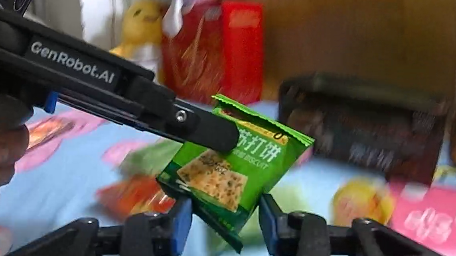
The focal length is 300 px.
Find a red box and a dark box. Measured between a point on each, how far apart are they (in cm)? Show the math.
Red box: at (214, 55), depth ≈ 51.6 cm
Dark box: at (370, 125), depth ≈ 29.1 cm
Difference across the image ≈ 21.6 cm
Depth difference = 51.6 - 29.1 = 22.5 cm
Straight-line distance = √(difference across the image² + depth difference²) = √(21.6² + 22.5²) = 31.2 cm
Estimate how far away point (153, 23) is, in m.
0.613
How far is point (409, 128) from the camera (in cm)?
26.3
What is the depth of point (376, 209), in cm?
19.3
